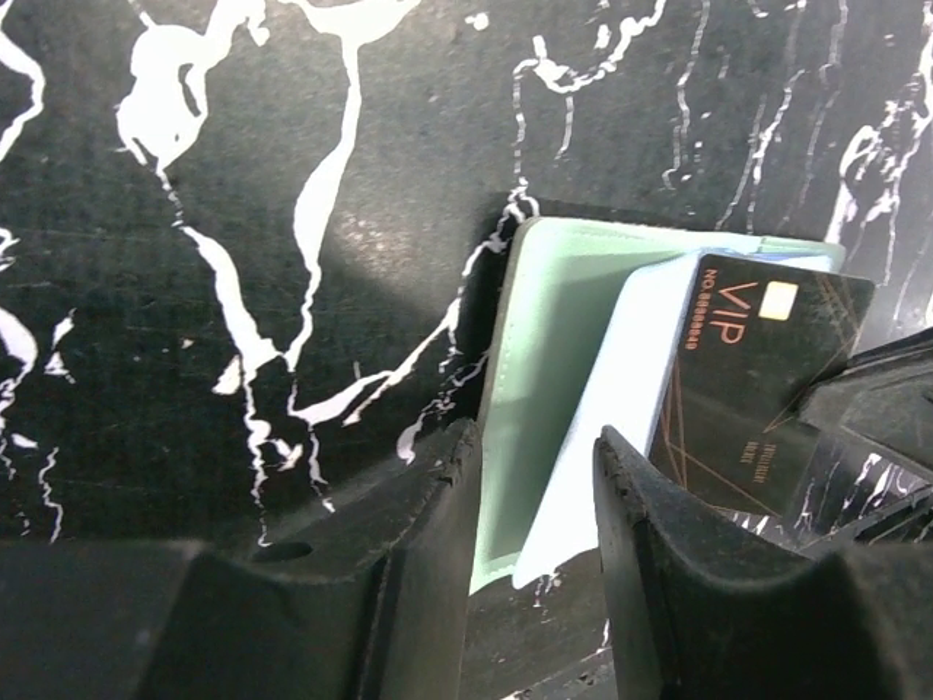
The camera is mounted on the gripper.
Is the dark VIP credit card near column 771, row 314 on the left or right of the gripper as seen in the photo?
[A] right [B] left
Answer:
[A] right
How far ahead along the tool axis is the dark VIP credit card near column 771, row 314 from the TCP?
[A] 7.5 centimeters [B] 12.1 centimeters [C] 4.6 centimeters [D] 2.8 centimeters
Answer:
[C] 4.6 centimeters
